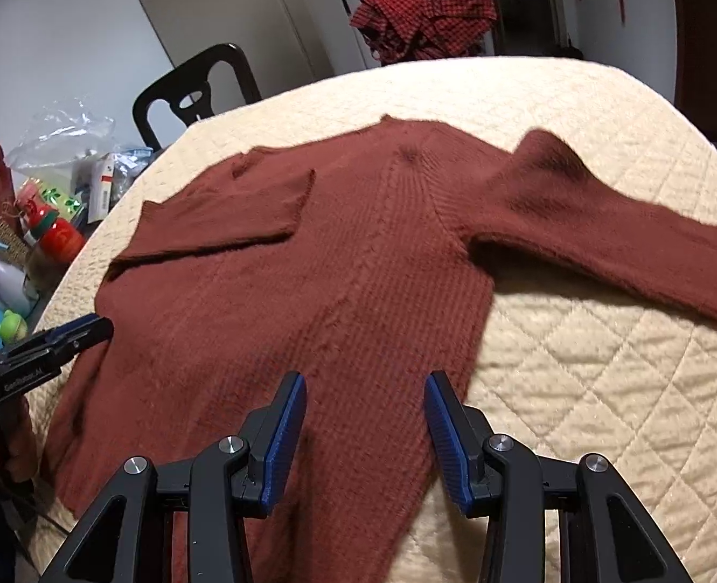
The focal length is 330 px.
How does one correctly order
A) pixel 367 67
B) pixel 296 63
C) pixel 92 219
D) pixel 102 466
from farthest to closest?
pixel 367 67, pixel 296 63, pixel 92 219, pixel 102 466

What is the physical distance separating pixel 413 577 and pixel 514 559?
0.070 m

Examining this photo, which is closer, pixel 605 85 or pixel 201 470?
pixel 201 470

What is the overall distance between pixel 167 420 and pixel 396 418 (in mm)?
122

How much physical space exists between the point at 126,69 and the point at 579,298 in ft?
4.427

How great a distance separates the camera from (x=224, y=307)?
0.185 meters

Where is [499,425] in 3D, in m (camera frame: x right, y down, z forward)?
(0.054, 0.051, 0.112)

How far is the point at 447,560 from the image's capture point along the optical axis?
0.280ft

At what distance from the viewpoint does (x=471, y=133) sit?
0.753 feet

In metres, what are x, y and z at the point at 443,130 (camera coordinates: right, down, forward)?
(0.068, -0.131, 0.241)

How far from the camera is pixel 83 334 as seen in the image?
187mm

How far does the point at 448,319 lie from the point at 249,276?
12.6 cm

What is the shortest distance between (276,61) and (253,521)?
118.3 cm

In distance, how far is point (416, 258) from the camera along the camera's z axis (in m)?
0.164

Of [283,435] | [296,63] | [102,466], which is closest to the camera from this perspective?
[283,435]

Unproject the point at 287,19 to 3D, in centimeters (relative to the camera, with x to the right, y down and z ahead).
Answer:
(-22.4, -85.8, 76.6)

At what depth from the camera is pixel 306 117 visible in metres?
0.392

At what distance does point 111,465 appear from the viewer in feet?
0.455

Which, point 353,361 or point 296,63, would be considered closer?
point 353,361

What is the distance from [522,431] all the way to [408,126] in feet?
0.829

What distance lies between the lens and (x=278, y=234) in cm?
22.0

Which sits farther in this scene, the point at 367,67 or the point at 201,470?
the point at 367,67

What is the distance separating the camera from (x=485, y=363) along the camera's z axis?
0.129 metres
